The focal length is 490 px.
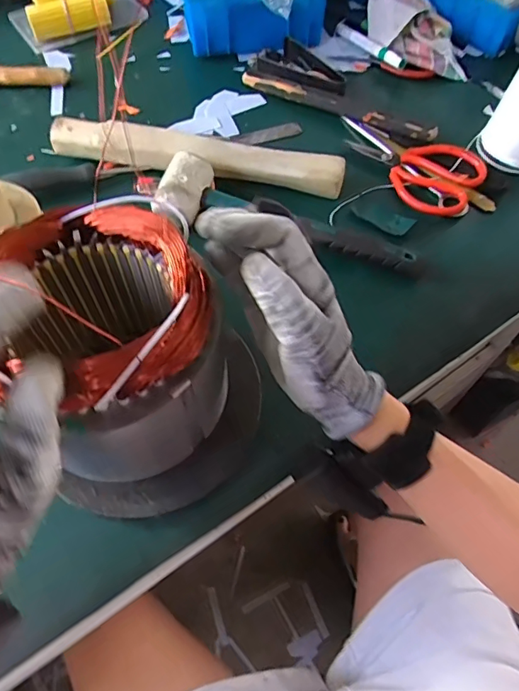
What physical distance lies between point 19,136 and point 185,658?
0.632 meters

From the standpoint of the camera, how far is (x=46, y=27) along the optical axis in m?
0.680

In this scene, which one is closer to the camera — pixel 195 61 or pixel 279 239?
pixel 279 239

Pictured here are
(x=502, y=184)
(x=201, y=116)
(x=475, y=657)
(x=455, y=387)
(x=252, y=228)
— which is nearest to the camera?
(x=252, y=228)

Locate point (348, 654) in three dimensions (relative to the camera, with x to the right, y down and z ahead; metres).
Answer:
(0.097, 0.336, 0.530)

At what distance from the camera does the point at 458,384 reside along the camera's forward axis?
92.9cm

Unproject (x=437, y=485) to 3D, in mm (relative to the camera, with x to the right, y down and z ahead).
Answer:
(117, 92, 320)

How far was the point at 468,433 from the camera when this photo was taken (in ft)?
3.843

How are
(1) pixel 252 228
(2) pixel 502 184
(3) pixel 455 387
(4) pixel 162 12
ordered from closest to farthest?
(1) pixel 252 228
(2) pixel 502 184
(4) pixel 162 12
(3) pixel 455 387

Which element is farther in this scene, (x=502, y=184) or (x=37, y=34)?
(x=37, y=34)

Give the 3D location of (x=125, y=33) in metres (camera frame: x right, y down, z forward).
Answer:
(-0.190, -0.442, 0.690)

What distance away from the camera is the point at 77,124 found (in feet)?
1.812

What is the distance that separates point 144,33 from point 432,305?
1.864 feet

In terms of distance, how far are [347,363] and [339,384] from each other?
0.014 metres

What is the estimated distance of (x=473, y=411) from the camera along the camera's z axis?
114.8 cm

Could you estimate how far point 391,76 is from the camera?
0.645 meters

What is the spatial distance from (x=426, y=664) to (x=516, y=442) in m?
0.836

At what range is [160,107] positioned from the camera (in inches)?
24.65

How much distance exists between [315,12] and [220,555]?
964 mm

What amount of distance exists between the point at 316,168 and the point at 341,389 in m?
0.321

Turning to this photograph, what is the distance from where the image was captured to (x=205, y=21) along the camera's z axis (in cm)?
63.7

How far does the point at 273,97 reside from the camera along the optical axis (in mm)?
628

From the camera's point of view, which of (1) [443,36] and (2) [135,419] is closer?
(2) [135,419]
